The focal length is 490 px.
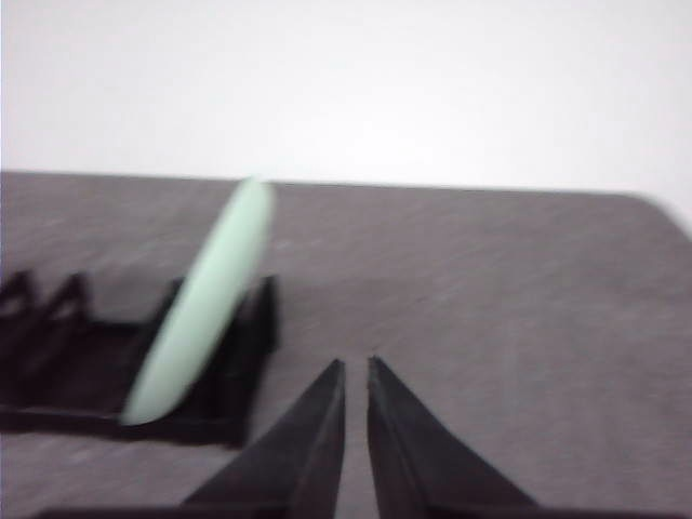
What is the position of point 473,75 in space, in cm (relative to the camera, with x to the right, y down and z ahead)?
(16.5, -25.6, 68.7)

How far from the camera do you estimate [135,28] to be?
676 millimetres

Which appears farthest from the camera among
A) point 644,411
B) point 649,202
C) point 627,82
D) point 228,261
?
point 649,202

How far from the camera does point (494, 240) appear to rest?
642 mm

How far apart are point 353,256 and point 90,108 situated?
18.71 inches

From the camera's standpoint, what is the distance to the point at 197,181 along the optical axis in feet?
2.52

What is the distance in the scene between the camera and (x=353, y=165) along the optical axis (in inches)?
30.20

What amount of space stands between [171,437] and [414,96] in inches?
21.44

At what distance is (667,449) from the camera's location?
15.04 inches

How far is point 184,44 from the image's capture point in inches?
26.98

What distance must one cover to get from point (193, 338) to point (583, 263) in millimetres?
492

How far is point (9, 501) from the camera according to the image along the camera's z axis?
0.33 meters

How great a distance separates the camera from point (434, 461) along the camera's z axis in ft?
0.26

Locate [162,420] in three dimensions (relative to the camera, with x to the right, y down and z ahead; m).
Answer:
(-0.145, 0.122, 0.369)

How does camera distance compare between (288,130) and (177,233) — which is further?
(288,130)

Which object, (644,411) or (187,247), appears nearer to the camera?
(644,411)

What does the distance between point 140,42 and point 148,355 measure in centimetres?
50.7

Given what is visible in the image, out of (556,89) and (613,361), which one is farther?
(556,89)

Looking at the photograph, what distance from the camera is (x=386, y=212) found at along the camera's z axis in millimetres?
702

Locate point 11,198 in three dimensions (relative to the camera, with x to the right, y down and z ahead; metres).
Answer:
(-0.494, -0.086, 0.705)

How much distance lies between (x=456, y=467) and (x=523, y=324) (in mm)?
457

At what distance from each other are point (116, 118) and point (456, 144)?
51.8 cm

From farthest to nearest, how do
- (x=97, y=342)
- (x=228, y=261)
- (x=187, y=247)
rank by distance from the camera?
(x=187, y=247) → (x=97, y=342) → (x=228, y=261)
